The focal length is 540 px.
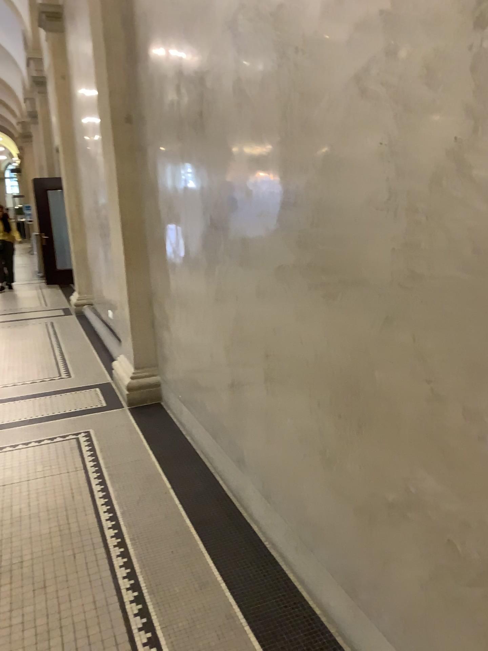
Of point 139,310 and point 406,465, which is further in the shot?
point 139,310

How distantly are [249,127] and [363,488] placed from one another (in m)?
1.39

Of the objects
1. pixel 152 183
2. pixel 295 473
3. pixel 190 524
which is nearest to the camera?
pixel 295 473

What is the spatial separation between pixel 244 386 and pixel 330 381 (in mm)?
797

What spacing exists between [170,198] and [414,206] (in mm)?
2197

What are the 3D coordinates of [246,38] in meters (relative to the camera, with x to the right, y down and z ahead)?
(0.01, -1.07, 2.04)

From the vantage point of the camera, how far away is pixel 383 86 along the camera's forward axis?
1.34 meters

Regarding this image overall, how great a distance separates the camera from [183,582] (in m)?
2.25

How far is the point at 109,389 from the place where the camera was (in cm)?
463

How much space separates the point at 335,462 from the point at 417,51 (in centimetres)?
123

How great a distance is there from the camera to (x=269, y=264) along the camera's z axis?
2.09 meters

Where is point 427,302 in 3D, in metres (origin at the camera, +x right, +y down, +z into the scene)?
(0.43, -0.05, 1.29)

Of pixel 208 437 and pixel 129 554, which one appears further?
pixel 208 437

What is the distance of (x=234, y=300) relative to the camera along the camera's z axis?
2508 millimetres

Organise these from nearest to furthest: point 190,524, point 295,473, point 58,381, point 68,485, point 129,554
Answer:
point 295,473, point 129,554, point 190,524, point 68,485, point 58,381

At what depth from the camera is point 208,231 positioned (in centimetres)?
273

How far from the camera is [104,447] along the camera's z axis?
11.7 ft

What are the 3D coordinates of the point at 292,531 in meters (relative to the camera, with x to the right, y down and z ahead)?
(0.19, 0.85, 2.22)

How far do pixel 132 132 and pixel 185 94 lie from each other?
136 cm

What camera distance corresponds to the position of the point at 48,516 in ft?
9.09

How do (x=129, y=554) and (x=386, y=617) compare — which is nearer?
(x=386, y=617)

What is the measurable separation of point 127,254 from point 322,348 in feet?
9.07

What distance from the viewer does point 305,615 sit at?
2047mm
